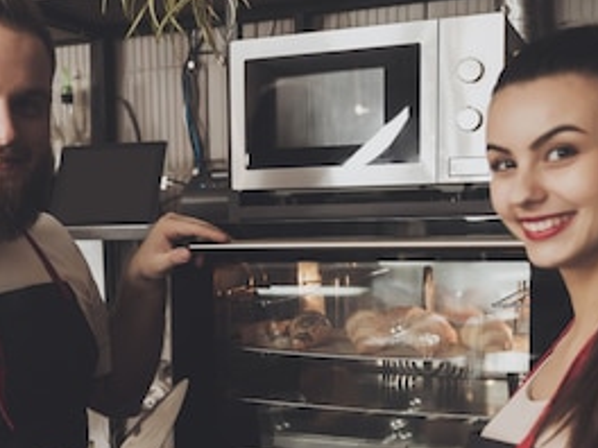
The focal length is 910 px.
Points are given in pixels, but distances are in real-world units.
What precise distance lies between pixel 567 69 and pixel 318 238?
26.4 inches

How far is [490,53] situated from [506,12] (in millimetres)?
167

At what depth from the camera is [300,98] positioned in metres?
1.91

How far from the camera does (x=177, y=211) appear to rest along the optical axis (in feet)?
6.66

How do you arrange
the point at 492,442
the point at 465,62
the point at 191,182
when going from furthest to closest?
1. the point at 191,182
2. the point at 465,62
3. the point at 492,442

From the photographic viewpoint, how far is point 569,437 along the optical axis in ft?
3.86

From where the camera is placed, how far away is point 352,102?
1.86 metres

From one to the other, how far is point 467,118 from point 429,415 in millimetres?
607

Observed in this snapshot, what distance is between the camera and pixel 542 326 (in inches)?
66.4

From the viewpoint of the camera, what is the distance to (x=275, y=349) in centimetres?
198

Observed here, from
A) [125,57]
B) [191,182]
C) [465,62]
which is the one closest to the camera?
[465,62]

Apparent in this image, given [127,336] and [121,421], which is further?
[121,421]

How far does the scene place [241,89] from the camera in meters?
1.92

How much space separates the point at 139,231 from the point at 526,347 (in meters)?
0.88

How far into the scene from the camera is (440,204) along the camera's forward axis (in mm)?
1796

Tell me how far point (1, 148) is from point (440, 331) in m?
0.93

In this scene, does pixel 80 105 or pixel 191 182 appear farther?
pixel 80 105

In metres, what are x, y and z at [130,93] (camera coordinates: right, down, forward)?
(-0.49, -0.38, 2.66)

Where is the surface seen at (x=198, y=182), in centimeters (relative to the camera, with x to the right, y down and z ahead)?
(-23, -10, 210)

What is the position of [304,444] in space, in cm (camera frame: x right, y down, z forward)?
(1, 49, 198)

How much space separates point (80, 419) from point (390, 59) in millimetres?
909

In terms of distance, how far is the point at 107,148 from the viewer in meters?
2.25

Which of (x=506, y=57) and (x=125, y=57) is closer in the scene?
(x=506, y=57)
